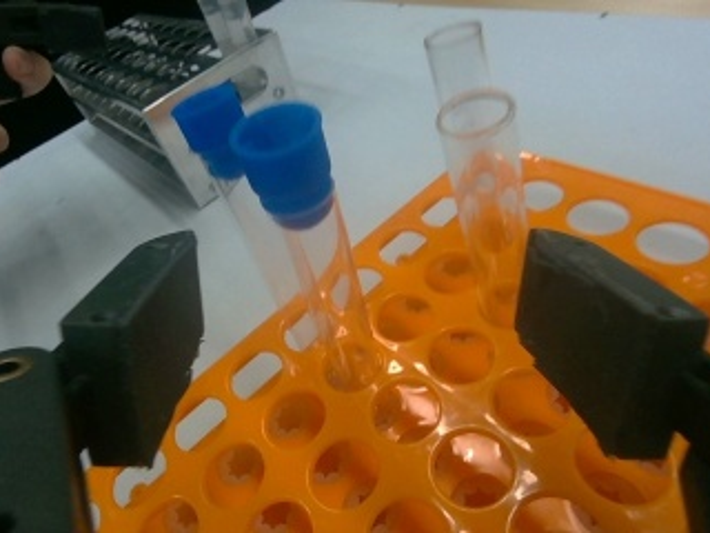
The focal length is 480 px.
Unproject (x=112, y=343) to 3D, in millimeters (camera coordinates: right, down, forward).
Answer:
(-35, 11, 68)

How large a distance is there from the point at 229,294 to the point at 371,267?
0.369ft

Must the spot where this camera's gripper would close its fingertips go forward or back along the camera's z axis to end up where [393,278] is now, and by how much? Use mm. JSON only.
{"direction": "forward", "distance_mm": 51}

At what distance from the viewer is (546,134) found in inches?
10.84

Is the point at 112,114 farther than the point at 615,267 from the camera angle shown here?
Yes

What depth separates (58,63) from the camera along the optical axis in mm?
408

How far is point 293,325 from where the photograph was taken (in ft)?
0.529

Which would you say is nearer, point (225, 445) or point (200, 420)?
point (225, 445)

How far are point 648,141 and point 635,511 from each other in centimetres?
20.6

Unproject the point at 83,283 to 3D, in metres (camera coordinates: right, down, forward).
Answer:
(-0.175, 0.011, 0.299)

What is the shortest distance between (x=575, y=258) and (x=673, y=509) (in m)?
0.058

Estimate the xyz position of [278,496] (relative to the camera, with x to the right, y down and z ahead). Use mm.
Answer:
(-20, 59, 123)

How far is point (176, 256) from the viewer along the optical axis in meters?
0.090

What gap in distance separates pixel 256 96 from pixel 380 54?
0.145m

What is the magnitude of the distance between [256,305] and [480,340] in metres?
0.133

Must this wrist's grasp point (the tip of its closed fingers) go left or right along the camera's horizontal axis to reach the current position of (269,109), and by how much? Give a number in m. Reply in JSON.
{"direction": "left", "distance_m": 0.017}

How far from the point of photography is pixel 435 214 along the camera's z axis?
0.222 m

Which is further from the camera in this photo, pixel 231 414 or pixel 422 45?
pixel 422 45

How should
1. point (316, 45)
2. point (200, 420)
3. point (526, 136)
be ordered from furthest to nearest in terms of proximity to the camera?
1. point (316, 45)
2. point (526, 136)
3. point (200, 420)

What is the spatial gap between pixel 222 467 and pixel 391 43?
1.262 feet

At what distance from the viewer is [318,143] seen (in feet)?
0.266

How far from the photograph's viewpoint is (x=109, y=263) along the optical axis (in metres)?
0.306

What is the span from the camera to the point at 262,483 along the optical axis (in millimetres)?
127

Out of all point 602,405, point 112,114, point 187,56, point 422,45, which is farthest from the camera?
point 422,45

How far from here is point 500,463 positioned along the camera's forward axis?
0.384 feet

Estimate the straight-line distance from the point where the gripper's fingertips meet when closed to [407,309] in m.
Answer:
0.049

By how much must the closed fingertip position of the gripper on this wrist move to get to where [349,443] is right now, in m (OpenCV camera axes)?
(-0.003, 0.041, 0.016)
